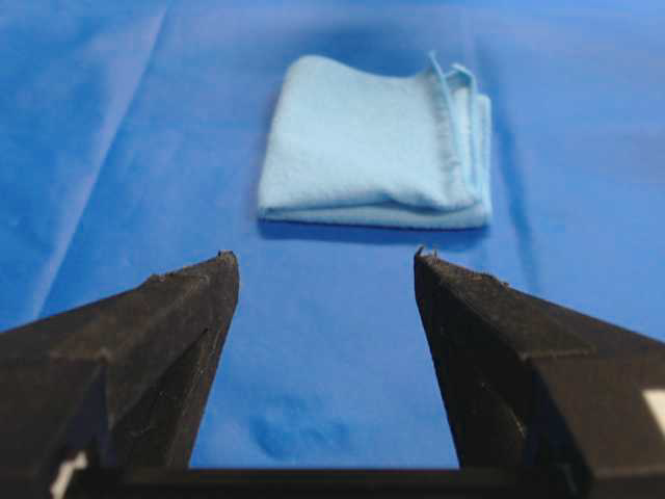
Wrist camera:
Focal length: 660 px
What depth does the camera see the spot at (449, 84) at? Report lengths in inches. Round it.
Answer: 19 in.
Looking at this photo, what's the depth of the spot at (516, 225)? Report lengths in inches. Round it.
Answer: 16 in.
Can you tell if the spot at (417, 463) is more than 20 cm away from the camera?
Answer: Yes.
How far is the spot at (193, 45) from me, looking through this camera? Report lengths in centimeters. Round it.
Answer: 56 cm.
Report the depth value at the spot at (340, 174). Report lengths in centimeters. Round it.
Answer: 43 cm.
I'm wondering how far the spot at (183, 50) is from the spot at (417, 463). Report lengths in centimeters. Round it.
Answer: 40 cm.
